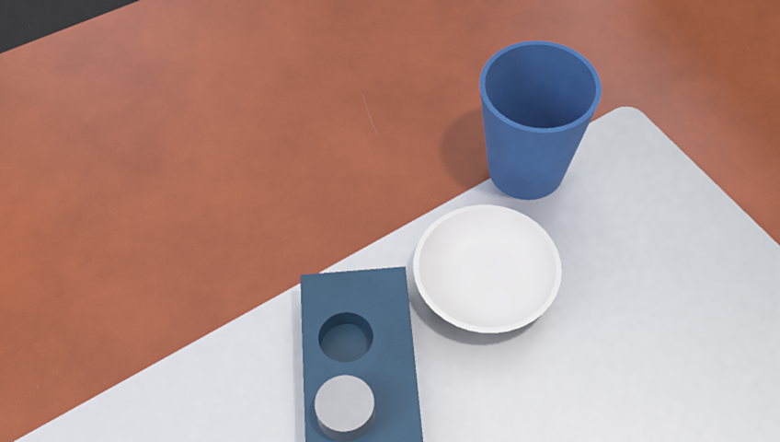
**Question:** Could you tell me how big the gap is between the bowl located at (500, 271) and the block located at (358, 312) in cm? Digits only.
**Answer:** 0.4

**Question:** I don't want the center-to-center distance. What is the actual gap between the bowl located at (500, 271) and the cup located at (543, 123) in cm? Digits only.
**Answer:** 1.9

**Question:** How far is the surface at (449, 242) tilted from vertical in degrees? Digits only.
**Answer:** 51

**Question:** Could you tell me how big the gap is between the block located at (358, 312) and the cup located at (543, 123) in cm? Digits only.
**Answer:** 8.6

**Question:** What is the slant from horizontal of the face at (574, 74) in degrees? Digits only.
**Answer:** 82

